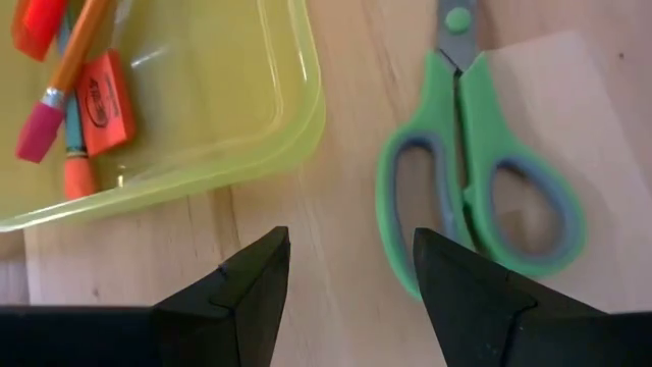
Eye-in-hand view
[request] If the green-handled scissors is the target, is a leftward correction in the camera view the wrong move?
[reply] yes
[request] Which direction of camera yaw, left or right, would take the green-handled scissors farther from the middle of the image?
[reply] left
